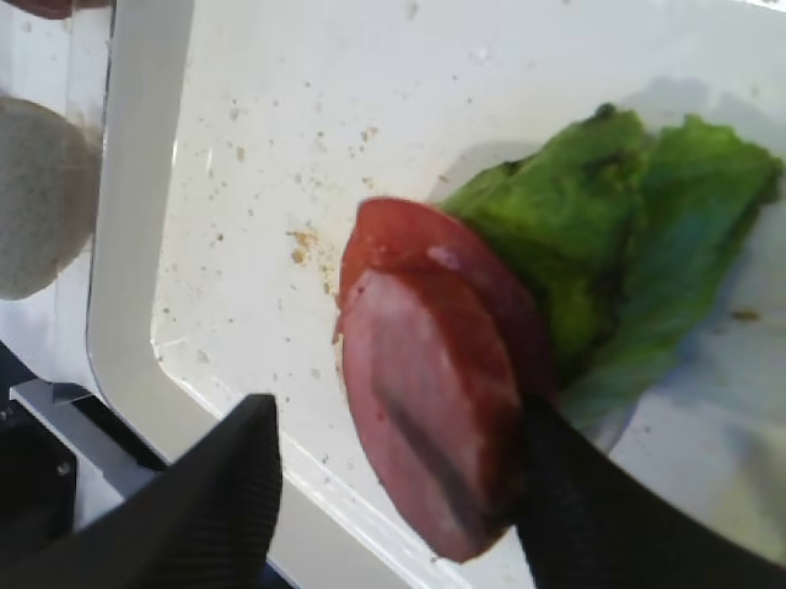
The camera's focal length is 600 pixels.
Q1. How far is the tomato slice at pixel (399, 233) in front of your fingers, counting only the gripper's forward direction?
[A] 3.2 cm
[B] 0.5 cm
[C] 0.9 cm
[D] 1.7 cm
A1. A

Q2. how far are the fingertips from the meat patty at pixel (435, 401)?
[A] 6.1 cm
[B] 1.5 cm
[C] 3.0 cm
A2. B

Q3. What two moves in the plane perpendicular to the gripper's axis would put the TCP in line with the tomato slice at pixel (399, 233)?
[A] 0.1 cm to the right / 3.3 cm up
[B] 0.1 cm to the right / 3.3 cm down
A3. A

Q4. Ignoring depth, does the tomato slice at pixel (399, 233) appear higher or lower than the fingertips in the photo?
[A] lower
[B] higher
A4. B

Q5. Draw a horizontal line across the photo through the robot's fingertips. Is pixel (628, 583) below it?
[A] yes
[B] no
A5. A

